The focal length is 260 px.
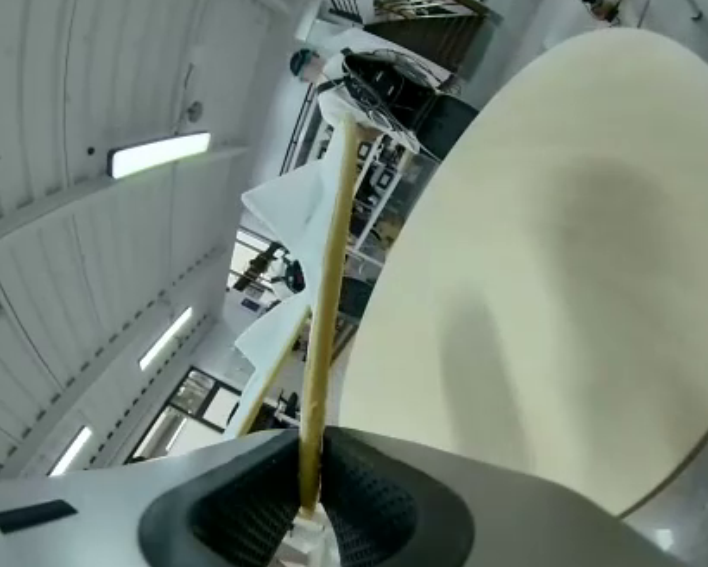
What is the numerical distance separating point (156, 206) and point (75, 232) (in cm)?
109.0

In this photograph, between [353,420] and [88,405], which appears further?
[88,405]

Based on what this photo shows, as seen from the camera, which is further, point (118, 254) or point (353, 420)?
point (118, 254)

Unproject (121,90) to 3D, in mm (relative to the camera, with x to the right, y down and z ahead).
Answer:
(-1699, -1553, 1279)

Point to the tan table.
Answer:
(577, 261)

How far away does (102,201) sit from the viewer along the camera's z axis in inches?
62.83

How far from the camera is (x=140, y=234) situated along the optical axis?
7.534ft

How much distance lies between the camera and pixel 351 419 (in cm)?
62.9

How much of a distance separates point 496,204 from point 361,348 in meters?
0.573

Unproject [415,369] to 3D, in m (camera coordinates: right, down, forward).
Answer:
(0.117, 0.157, 0.472)

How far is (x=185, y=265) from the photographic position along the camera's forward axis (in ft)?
11.946

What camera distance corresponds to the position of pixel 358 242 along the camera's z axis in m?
3.770

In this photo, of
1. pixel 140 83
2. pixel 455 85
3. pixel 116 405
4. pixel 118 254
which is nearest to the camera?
pixel 140 83

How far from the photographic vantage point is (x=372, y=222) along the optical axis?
3537 mm

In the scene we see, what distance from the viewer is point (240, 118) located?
10.814ft

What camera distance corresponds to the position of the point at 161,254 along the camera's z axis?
2.870m

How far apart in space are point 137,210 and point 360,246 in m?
2.860

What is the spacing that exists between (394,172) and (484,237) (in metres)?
3.145
